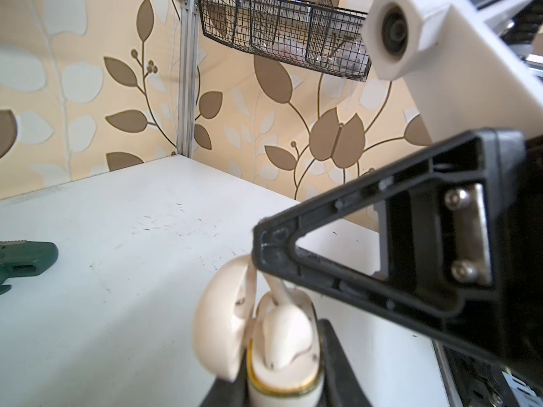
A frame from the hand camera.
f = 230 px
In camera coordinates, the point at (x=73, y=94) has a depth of 47.0 centimetres.
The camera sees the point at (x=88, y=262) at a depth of 32.8 centimetres.
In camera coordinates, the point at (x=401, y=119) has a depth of 53.6 centimetres.
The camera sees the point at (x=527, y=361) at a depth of 5.5 centimetres.
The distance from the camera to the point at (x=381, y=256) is 9.9 centimetres.
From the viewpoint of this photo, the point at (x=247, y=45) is 55.0 centimetres away.
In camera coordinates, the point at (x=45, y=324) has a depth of 25.2 centimetres.
